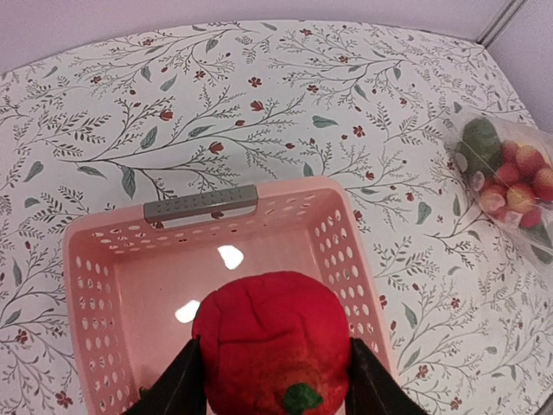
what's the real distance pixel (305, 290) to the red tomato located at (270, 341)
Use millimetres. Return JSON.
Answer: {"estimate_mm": 21}
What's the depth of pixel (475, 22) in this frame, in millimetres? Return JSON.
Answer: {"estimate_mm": 494}
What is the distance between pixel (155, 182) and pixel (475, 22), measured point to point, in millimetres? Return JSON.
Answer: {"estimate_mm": 758}
